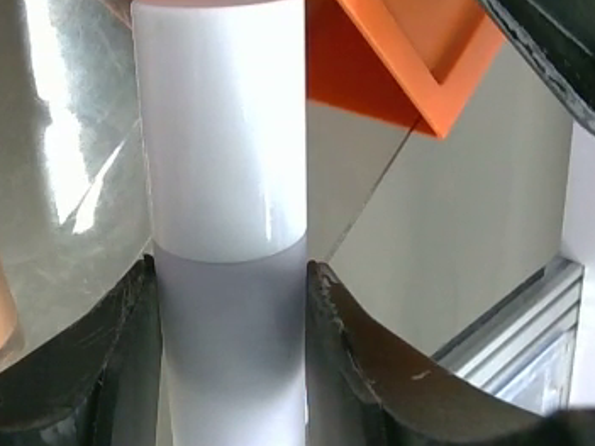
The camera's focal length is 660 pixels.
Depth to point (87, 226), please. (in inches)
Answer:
11.1 inches.
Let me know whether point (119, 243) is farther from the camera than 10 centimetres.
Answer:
Yes.
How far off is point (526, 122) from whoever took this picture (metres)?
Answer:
0.517 metres.
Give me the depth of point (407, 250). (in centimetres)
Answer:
46.3 centimetres.
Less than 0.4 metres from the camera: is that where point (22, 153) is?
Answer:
Yes.
